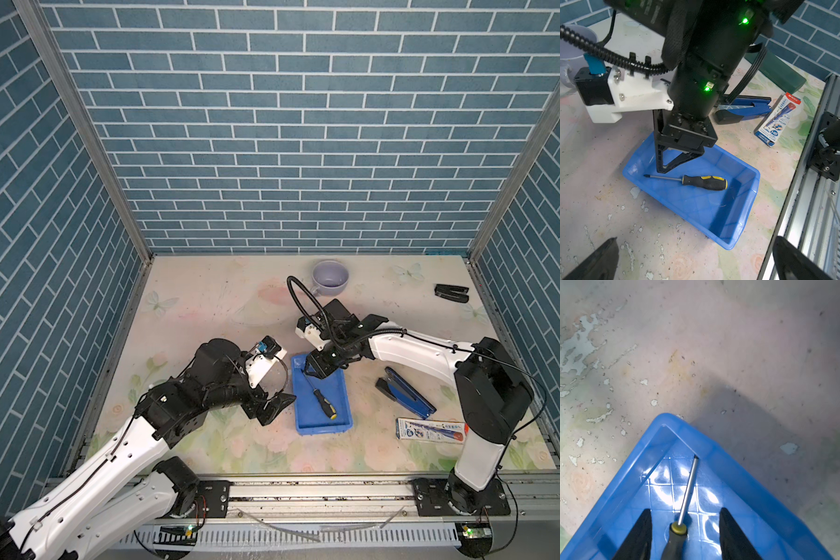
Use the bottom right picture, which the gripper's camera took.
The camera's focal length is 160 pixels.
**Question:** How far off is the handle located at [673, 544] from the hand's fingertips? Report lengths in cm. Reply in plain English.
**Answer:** The handle located at [673, 544] lies roughly 7.0 centimeters from the fingertips.

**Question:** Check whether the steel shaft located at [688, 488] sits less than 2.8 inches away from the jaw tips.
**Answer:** yep

